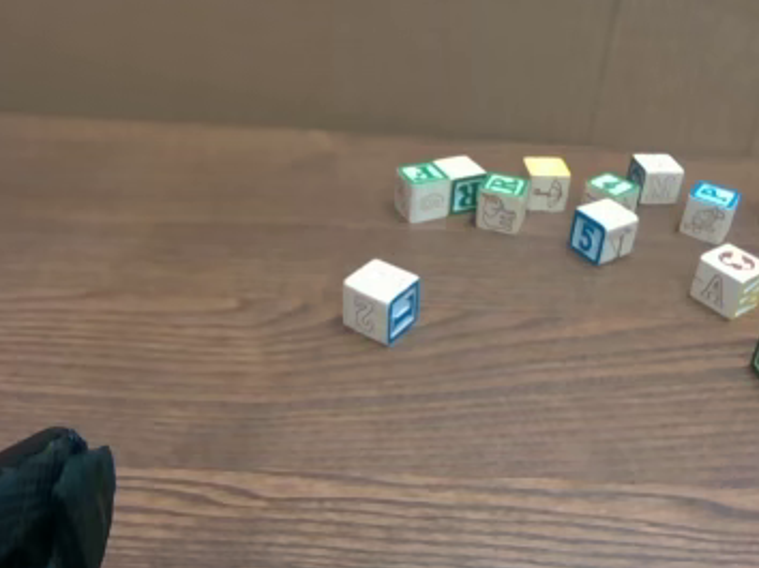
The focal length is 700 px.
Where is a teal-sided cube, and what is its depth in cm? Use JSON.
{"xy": [464, 172], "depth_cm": 48.9}
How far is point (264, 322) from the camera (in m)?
0.383
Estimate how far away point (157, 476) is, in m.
0.290
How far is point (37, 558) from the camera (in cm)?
8.7
